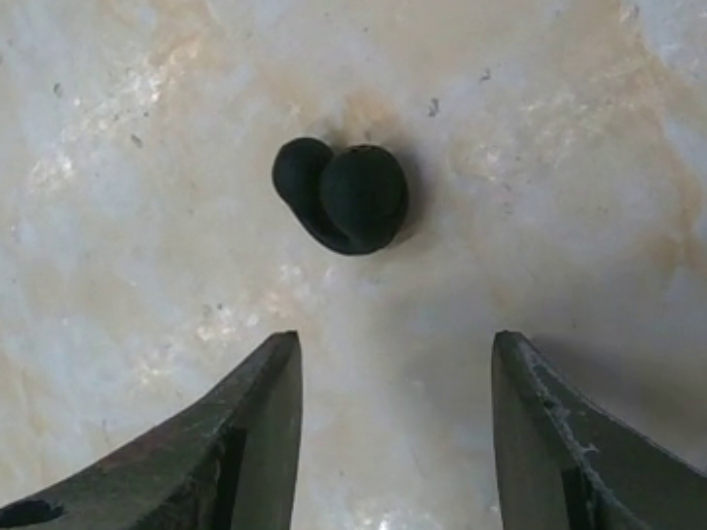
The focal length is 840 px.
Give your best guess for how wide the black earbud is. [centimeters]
2.5
